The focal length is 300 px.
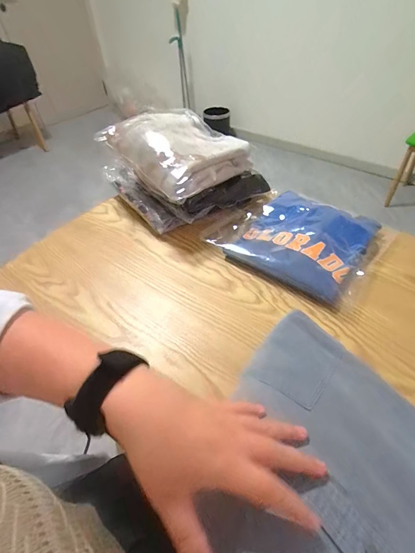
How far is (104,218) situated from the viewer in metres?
0.67

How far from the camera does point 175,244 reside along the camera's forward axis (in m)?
0.59

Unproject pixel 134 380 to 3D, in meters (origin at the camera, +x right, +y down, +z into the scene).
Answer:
(-0.054, 0.077, 0.225)

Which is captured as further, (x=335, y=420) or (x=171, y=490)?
(x=335, y=420)

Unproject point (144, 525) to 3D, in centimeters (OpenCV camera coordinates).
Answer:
(-8.3, 32.5, 39.7)

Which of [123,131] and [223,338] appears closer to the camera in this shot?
[223,338]

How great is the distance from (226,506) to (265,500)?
4.4cm

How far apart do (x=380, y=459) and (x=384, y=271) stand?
0.34 metres

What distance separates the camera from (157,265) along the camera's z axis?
1.824ft

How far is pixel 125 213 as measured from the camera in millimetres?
671

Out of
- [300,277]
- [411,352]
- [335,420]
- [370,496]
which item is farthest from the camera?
[300,277]

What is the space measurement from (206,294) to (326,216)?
27.8 centimetres

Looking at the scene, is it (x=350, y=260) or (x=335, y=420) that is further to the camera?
(x=350, y=260)

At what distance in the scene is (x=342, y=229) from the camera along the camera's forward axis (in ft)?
1.81

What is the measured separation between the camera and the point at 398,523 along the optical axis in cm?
23.5

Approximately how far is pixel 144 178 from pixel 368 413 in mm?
530

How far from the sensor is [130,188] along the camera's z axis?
67.5 centimetres

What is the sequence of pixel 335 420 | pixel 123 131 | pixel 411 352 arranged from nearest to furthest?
pixel 335 420 → pixel 411 352 → pixel 123 131

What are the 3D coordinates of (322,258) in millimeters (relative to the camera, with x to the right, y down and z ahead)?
(194, -30, 514)

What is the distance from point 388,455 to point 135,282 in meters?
0.42

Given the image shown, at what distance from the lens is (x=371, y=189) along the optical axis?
7.362 ft

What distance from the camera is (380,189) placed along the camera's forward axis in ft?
7.29

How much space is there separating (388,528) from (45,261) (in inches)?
23.71
